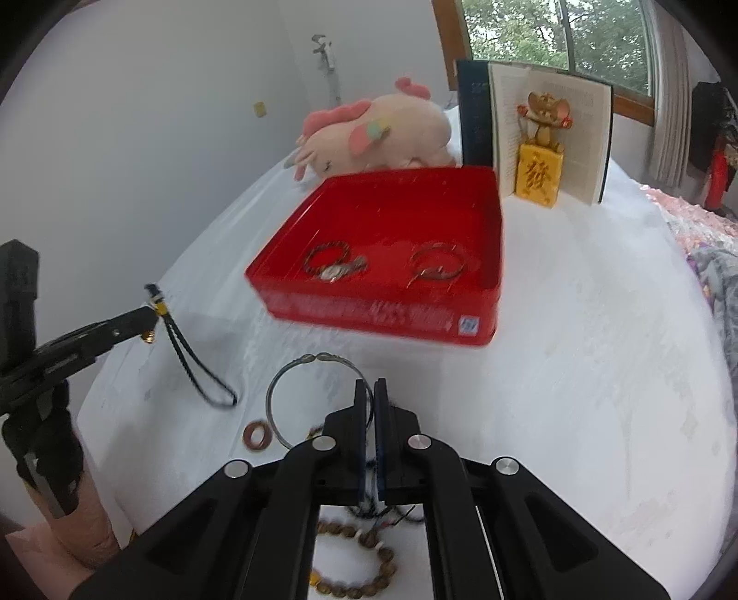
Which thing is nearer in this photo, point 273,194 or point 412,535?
point 412,535

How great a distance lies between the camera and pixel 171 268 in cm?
52.5

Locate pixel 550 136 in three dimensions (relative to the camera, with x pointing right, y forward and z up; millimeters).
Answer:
(260, 283, 254)

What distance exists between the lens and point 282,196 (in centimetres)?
56.8

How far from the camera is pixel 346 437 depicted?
86 millimetres

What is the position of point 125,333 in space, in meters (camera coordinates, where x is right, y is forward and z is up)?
(-0.180, 0.153, -0.014)

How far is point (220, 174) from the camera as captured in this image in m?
1.156

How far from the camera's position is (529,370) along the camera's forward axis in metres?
0.207

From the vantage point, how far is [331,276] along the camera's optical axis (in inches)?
12.95

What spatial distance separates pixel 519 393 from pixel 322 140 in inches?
18.96

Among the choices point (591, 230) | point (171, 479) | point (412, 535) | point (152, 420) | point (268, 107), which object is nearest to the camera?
point (412, 535)

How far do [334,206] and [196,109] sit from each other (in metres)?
1.192

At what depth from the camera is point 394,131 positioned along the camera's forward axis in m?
0.408

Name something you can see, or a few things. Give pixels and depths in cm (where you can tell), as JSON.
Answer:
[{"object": "white bedsheet", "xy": [577, 369], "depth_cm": 19.2}, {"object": "wooden bead bracelet", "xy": [355, 568]}, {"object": "thin metal bangle", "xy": [438, 268]}, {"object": "dark beaded bracelet", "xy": [325, 259]}, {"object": "copper ring", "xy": [256, 434]}, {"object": "glossy red tin tray", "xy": [480, 296], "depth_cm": 18.9}]

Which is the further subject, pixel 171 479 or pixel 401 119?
pixel 401 119

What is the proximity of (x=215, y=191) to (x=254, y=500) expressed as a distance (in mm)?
1473

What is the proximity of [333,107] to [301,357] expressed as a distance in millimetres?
1914

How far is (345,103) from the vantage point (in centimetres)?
150.2
